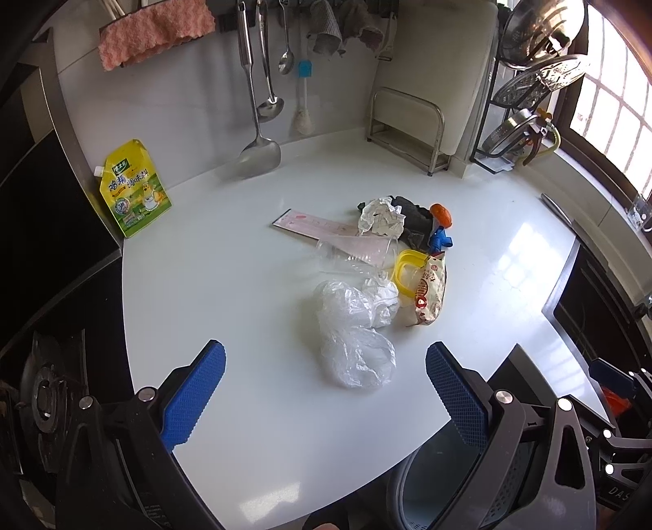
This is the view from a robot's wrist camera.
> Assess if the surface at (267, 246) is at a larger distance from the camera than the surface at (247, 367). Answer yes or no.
Yes
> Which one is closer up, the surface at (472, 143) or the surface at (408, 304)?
surface at (408, 304)
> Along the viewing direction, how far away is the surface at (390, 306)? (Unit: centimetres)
29.9
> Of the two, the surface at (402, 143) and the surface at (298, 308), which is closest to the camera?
surface at (298, 308)
